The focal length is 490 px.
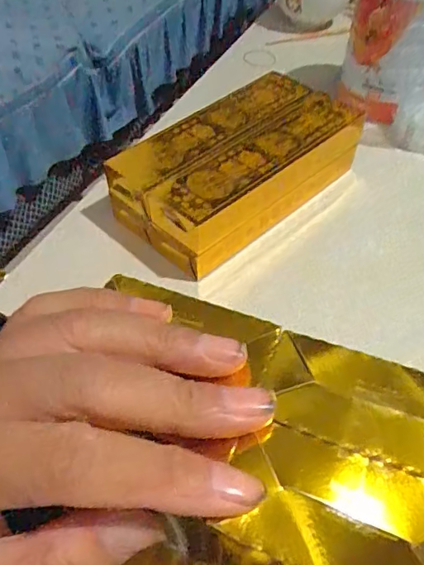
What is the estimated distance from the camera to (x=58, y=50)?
3.572 ft

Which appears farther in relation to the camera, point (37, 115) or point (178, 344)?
point (37, 115)

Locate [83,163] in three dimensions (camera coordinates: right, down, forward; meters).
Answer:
(-0.309, -0.283, 1.166)

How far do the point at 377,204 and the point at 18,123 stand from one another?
79.1 centimetres

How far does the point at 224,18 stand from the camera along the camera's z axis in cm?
180.3

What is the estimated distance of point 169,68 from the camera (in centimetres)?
160.2

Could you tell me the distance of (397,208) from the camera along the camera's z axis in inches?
21.61

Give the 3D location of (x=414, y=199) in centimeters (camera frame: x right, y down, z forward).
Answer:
(22.8, -9.2, 55.5)

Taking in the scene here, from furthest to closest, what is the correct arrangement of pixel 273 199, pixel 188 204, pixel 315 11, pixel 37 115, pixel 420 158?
pixel 37 115
pixel 315 11
pixel 420 158
pixel 273 199
pixel 188 204

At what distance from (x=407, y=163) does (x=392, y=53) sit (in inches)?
5.27

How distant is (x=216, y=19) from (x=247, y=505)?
1897mm

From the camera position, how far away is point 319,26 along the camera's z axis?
34.48 inches

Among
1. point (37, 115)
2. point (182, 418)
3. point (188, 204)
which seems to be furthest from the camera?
point (37, 115)

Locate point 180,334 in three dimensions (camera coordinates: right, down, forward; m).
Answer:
(-0.010, 0.016, 0.152)

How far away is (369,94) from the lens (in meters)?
0.653

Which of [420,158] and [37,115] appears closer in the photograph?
[420,158]

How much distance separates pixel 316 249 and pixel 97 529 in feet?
1.406

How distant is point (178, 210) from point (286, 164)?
5.16 inches

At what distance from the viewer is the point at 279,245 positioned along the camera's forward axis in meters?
0.519

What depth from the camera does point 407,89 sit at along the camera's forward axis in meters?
0.618

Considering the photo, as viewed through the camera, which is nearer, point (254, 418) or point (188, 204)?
point (254, 418)

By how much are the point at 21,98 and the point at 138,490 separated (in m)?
1.067

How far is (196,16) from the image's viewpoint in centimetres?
168.8
